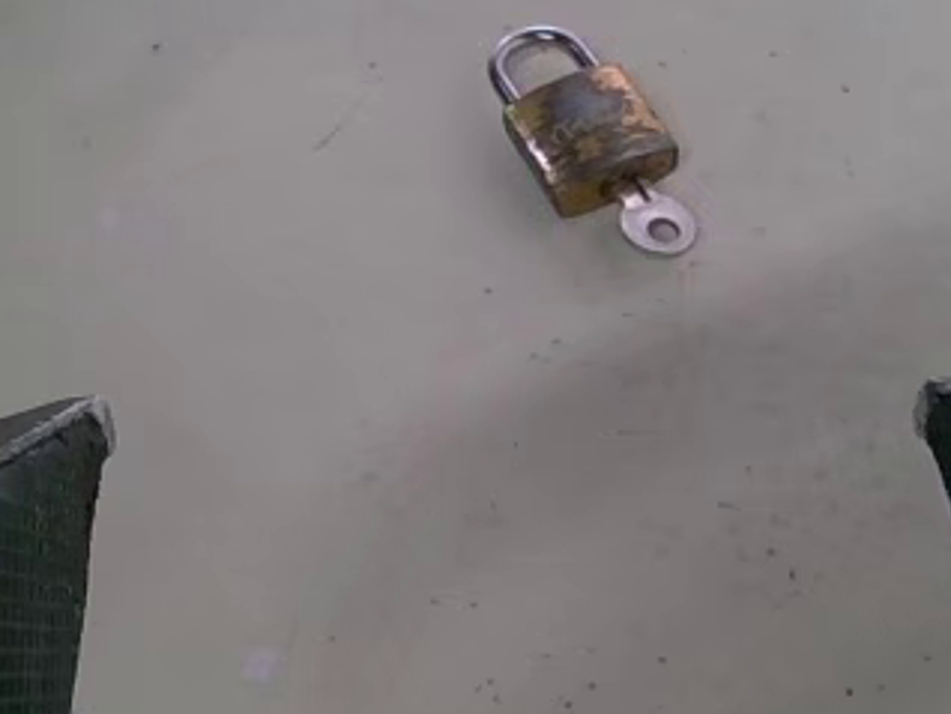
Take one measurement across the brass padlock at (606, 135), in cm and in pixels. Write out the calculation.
Actual span ≈ 2.4 cm
Opposite edges: (539, 178), (650, 109)
Apparent span = √((650 - 539)² + (178 - 109)²) = 131 px
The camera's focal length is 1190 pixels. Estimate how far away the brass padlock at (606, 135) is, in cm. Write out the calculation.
Depth = focal length × actual span / apparent span = 1190 × 2.4 / 131 = 21.8 cm
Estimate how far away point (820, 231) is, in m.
0.20
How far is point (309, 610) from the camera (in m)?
0.18
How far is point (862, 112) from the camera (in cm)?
20.5
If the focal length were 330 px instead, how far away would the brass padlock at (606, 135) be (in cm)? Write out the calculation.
Depth = focal length × actual span / apparent span = 330 × 2.4 / 131 = 6.0 cm
